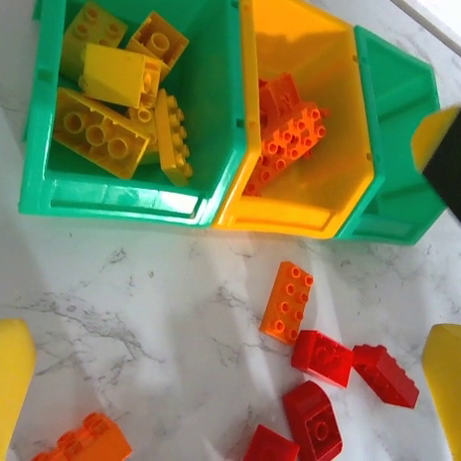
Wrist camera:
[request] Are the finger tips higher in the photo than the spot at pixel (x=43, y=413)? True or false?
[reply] True.
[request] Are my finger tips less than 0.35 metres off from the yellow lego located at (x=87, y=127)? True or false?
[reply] True.
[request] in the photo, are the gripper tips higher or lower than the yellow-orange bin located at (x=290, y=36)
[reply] Lower.
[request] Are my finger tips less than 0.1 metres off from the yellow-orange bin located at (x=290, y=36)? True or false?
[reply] False.
